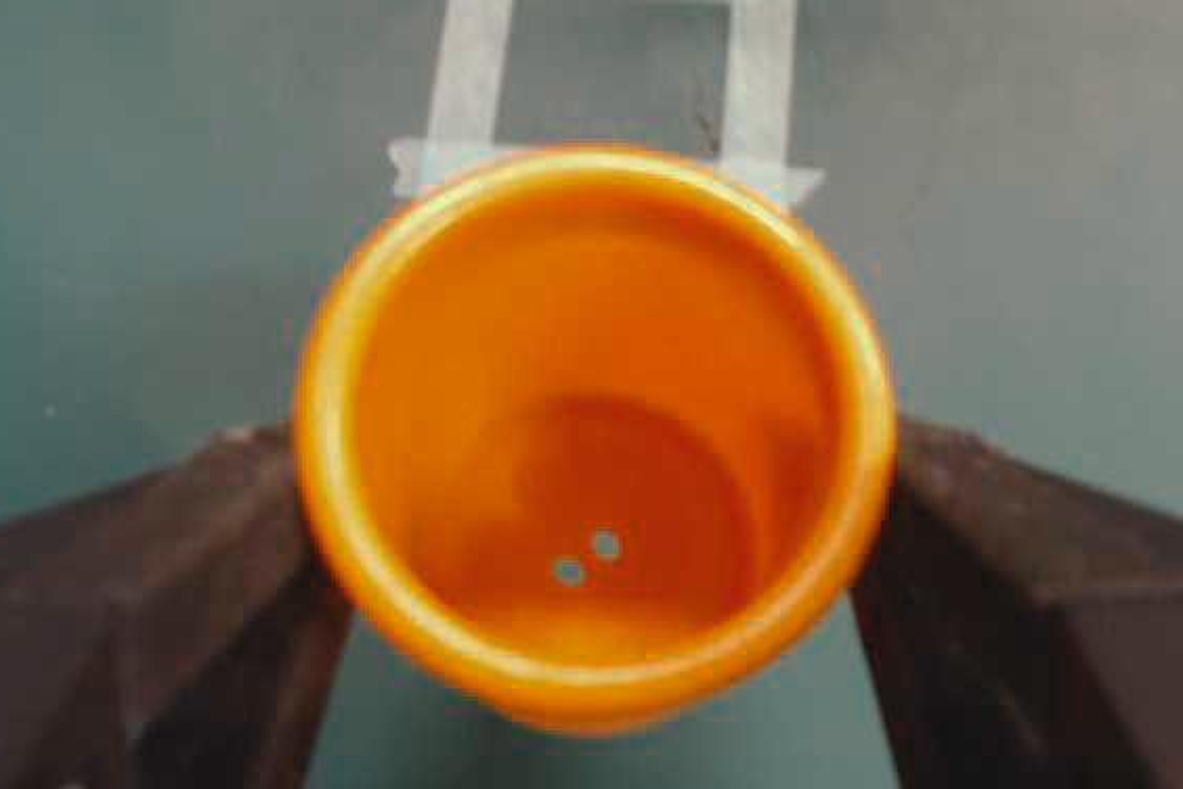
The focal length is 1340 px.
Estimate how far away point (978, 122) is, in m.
0.22
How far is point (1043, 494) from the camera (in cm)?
10.8
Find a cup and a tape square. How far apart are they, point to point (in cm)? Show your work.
Cup: pixel (594, 433), depth ≈ 16.3 cm
Tape square: pixel (617, 59), depth ≈ 22.5 cm
Difference across the image ≈ 6.1 cm
Depth difference = 22.5 - 16.3 = 6.2 cm
Straight-line distance = √(difference across the image² + depth difference²) = √(6.1² + 6.2²) = 8.7 cm
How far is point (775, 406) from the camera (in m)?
0.15
